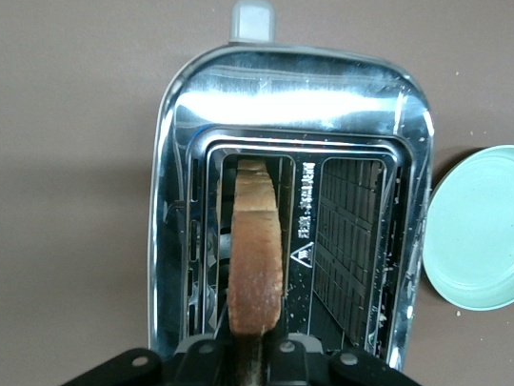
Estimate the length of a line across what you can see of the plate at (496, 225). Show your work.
Real span: about 20.1 cm
Opposite edges: (484, 310), (507, 145)
Span in pixels = sqrt((507 - 484)^2 + (310 - 145)^2) = 167 px
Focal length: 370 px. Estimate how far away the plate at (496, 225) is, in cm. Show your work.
Depth = focal length * real span / span in pixels = 370 * 20.1 / 167 = 44.5 cm
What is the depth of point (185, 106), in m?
0.170
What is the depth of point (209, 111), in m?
0.172
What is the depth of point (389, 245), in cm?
21.0
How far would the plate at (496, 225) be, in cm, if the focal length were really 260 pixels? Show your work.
Depth = focal length * real span / span in pixels = 260 * 20.1 / 167 = 31.3 cm
